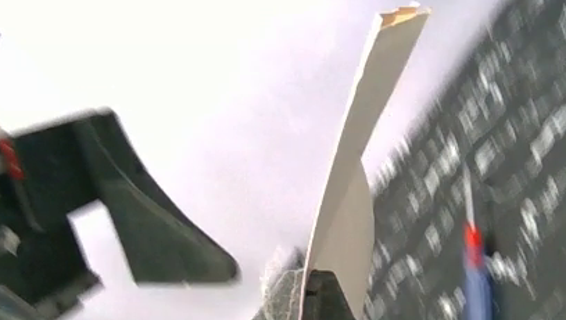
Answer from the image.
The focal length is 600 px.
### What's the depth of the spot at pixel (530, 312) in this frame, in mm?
481 millimeters.

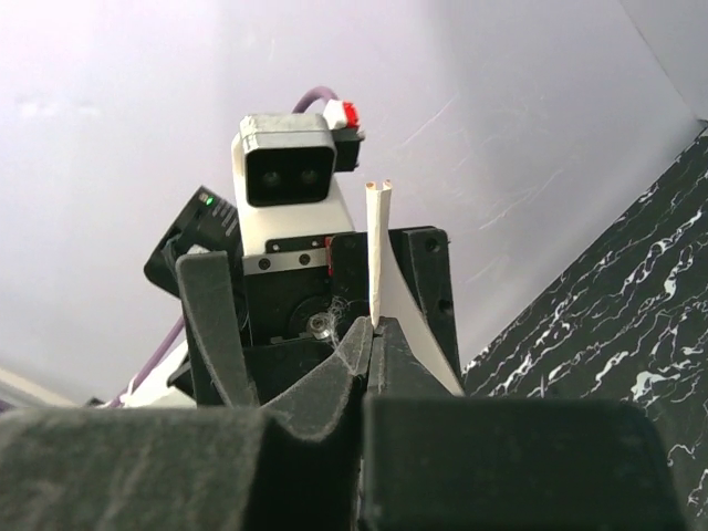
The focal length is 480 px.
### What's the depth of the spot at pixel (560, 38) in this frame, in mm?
671 millimeters.

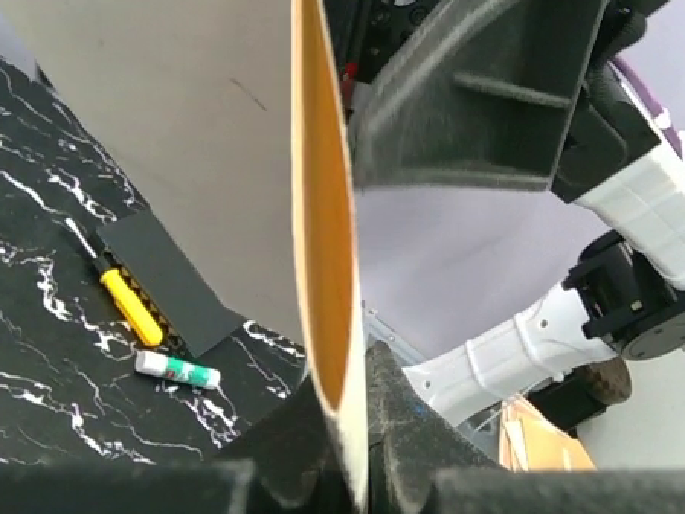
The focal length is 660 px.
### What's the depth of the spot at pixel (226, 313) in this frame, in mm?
709 millimeters.

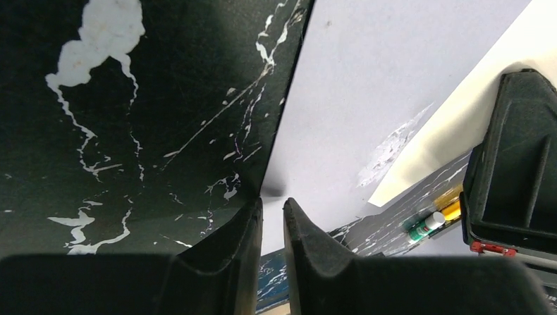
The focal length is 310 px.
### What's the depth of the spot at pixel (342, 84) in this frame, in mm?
103 millimeters.

